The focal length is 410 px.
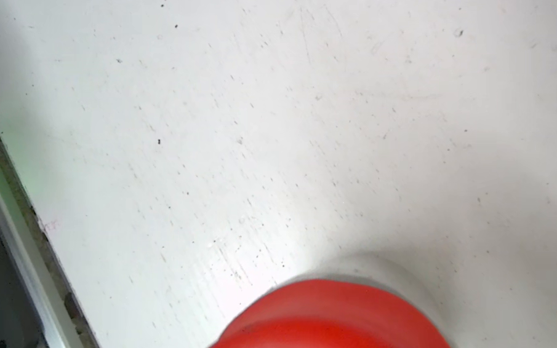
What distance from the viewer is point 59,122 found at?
25.8cm

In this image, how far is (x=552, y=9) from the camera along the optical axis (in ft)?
0.611

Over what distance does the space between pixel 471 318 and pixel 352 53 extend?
0.133 metres

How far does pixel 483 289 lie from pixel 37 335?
23.3 centimetres

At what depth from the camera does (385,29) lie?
0.209 metres

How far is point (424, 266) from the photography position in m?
0.190

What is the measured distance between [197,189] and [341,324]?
16.3 cm

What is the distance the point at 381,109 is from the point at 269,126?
0.194ft

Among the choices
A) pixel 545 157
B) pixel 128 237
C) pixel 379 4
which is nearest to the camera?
pixel 545 157

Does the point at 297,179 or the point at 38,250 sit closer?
the point at 297,179

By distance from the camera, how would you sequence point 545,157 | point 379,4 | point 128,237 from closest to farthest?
1. point 545,157
2. point 379,4
3. point 128,237

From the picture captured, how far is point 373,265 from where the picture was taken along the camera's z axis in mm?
196

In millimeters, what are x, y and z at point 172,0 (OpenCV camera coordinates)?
(-60, -94, 247)

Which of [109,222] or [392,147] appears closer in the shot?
[392,147]

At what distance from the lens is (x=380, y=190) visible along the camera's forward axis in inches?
7.87

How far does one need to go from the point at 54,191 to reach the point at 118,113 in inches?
2.19

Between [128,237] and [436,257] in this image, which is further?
[128,237]

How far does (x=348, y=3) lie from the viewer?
0.216 m

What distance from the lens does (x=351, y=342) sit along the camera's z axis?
7.2 cm

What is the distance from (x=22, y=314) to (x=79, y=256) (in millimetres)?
39

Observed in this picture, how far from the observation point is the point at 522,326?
0.574 feet

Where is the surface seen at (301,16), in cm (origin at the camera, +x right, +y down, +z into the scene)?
(1.4, -8.0, 22.3)

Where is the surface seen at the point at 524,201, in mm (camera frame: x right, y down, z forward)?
(114, 12, 180)
